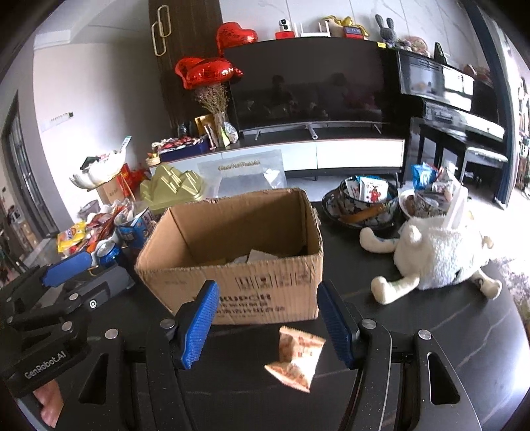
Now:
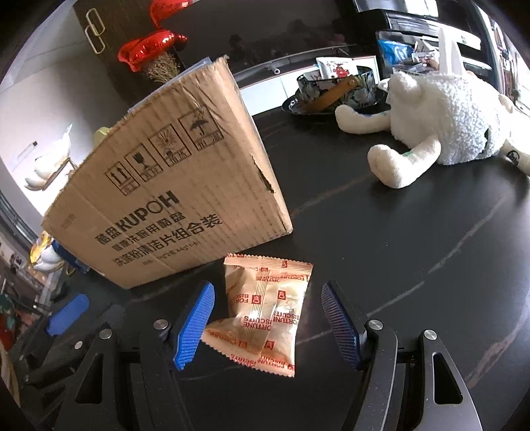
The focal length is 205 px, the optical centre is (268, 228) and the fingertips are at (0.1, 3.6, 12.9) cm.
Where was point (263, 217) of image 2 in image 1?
[307, 312]
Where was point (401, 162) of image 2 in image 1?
[389, 292]
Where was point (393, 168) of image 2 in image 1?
[383, 295]
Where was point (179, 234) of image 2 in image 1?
[256, 310]
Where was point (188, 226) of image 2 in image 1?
[265, 308]
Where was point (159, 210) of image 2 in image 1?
[255, 299]
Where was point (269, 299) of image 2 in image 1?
[305, 355]
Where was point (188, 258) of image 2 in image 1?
[250, 320]
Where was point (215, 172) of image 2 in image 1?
[297, 293]
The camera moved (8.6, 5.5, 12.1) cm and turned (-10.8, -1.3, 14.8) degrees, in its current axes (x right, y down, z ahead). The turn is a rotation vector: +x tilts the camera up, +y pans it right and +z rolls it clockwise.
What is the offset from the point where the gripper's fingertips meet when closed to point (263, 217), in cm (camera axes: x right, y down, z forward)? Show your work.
Same point in image 1: (307, 312)
Lens distortion: too large to triangulate
Depth by eye ≈ 15.9 cm
Right of the camera = (x - centre x) * depth / focal length = (263 - 268) * 15.9 / 205 = -0.4 cm
Down from the camera = (y - centre y) * depth / focal length = (217 - 228) * 15.9 / 205 = -0.9 cm
Offset = (right, down, depth) - fingertips = (-0.4, -0.9, 15.9) - (0.1, 3.6, 12.9) = (-0.5, -4.5, 3.0) cm
Would the fingertips close on that exact spot? no
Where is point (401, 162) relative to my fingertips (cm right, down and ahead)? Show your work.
Same point in image 1: (389, 292)
Lens distortion: too large to triangulate
Depth by eye ≈ 14.7 cm
Right of the camera ≈ 11.9 cm
Down from the camera ≈ -5.9 cm
Offset = (right, down, depth) - fingertips = (11.9, -5.9, 14.7) - (0.1, 3.6, 12.9) = (11.8, -9.5, 1.8) cm
Would the fingertips close on that exact spot? no
